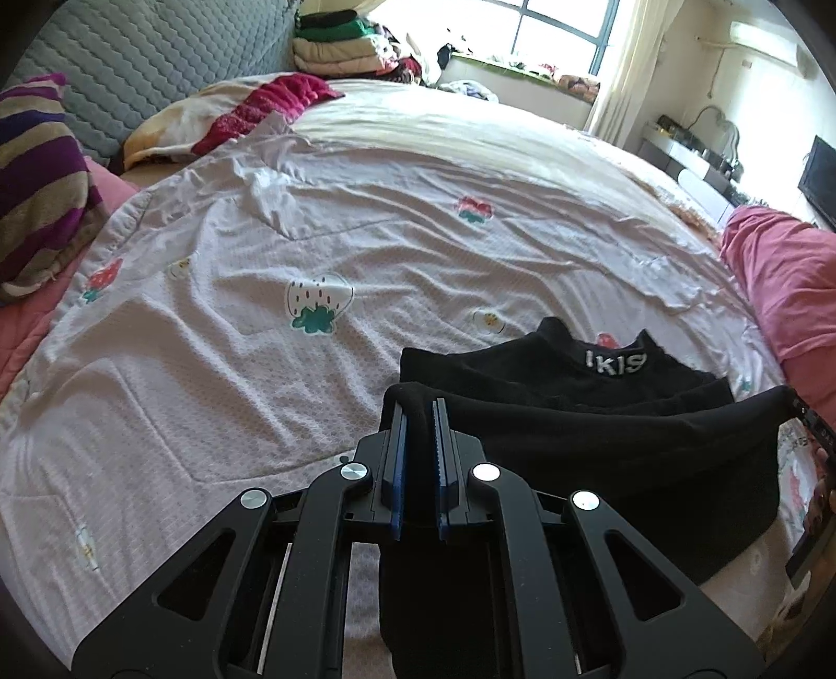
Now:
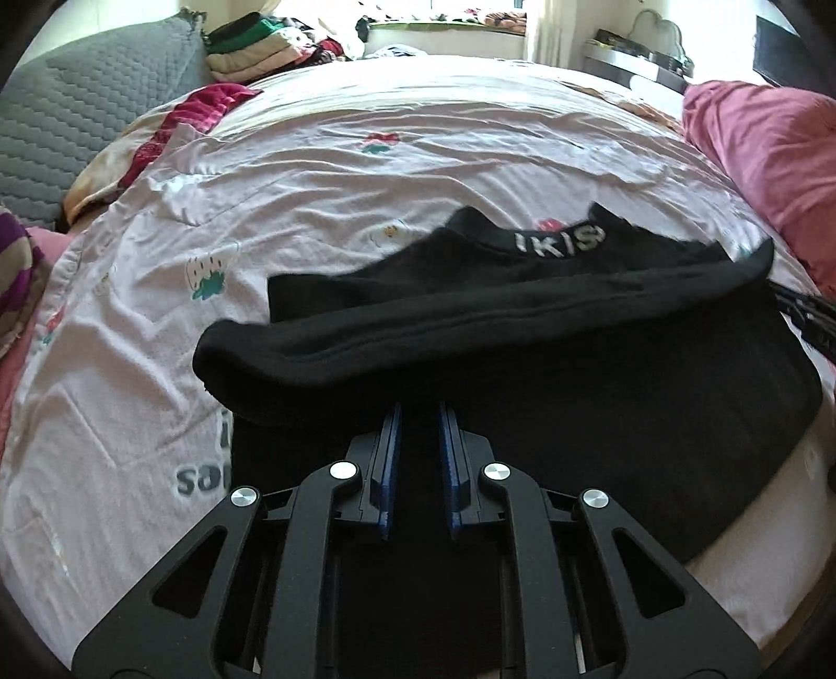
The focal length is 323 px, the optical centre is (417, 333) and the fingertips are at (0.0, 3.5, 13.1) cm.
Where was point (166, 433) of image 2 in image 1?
[266, 464]
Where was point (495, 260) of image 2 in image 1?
[570, 371]
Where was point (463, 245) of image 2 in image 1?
[551, 354]
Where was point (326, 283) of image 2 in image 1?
[459, 371]
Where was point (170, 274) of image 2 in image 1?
[264, 288]
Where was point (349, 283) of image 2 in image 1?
[481, 376]
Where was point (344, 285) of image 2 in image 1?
[477, 377]
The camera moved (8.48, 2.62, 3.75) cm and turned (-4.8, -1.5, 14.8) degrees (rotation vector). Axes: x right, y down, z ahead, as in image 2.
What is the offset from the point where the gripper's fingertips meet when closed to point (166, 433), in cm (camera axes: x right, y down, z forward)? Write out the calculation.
Same point in image 1: (266, 464)
Lens distortion: too large to triangulate
Depth by eye ~ 14.4 cm
Right of the camera ~ -15.2 cm
Down from the camera ~ 6.0 cm
From the fingertips = (right, down, depth) - fingertips = (-15.2, 6.0, 14.4) - (0.0, 3.5, 13.1) = (-15.2, 2.5, 1.3) cm
Would the fingertips close on that exact spot? no
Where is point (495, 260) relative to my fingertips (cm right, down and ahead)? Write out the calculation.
Same point in image 1: (570, 371)
Lens distortion: too large to triangulate
Depth by eye ~ 20.9 cm
Right of the camera ~ 5.2 cm
Down from the camera ~ -4.9 cm
From the fingertips = (right, down, depth) - fingertips = (5.2, -4.9, 20.9) - (0.0, 3.5, 13.1) = (5.2, -8.4, 7.8) cm
Would the fingertips close on that exact spot? no
